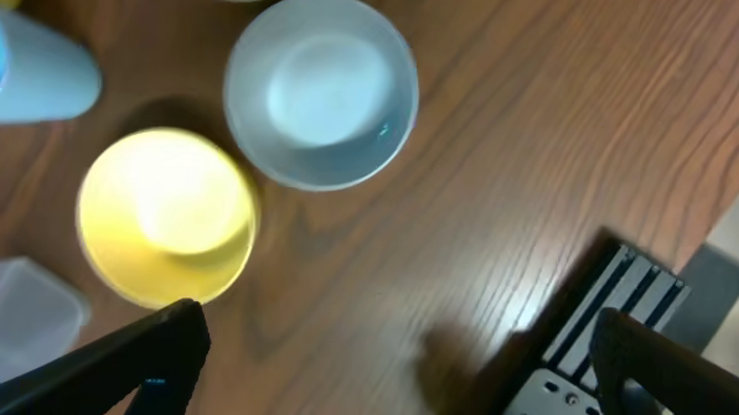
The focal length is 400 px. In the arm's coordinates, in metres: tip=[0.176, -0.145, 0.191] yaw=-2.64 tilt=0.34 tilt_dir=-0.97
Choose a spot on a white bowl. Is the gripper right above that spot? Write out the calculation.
White bowl: at (320, 93)
Spot straight below the gripper: (404, 213)
Gap right in the picture ≈ -0.061 m
Gap up in the picture ≈ 0.087 m
Picture right, in the arm's axes = (cos(yaw), sin(yaw)) = (cos(-2.64), sin(-2.64)) = (-0.877, -0.481)
Picture up, in the arm's axes = (-sin(yaw), cos(yaw)) = (0.481, -0.877)
Move = gap right * picture right + gap up * picture up = -0.061 * (-0.877, -0.481) + 0.087 * (0.481, -0.877) = (0.095, -0.047) m
Goal = tip + move = (0.176, -0.145) + (0.095, -0.047) = (0.271, -0.192) m
Length of the move = sqrt(0.095^2 + (-0.047)^2) = 0.106 m
Lined up (within 0.02 m)? 0.106 >= 0.02, so no
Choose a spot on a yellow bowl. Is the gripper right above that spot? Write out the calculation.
Yellow bowl: at (166, 198)
Spot straight below the gripper: (404, 213)
Gap right in the picture ≈ -0.180 m
Gap up in the picture ≈ 0.009 m
Picture right, in the arm's axes = (cos(yaw), sin(yaw)) = (cos(-2.64), sin(-2.64)) = (-0.877, -0.481)
Picture up, in the arm's axes = (-sin(yaw), cos(yaw)) = (0.481, -0.877)
Move = gap right * picture right + gap up * picture up = -0.180 * (-0.877, -0.481) + 0.009 * (0.481, -0.877) = (0.162, 0.079) m
Goal = tip + move = (0.176, -0.145) + (0.162, 0.079) = (0.338, -0.066) m
Length of the move = sqrt(0.162^2 + 0.079^2) = 0.180 m
Lined up (within 0.02 m)? 0.180 >= 0.02, so no
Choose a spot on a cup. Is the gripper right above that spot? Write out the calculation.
Cup: at (51, 81)
Spot straight below the gripper: (404, 213)
Gap right in the picture ≈ -0.224 m
Gap up in the picture ≈ 0.089 m
Picture right, in the arm's axes = (cos(yaw), sin(yaw)) = (cos(-2.64), sin(-2.64)) = (-0.877, -0.481)
Picture up, in the arm's axes = (-sin(yaw), cos(yaw)) = (0.481, -0.877)
Move = gap right * picture right + gap up * picture up = -0.224 * (-0.877, -0.481) + 0.089 * (0.481, -0.877) = (0.239, 0.030) m
Goal = tip + move = (0.176, -0.145) + (0.239, 0.030) = (0.415, -0.115) m
Length of the move = sqrt(0.239^2 + 0.030^2) = 0.241 m
Lined up (within 0.02 m)? 0.241 >= 0.02, so no
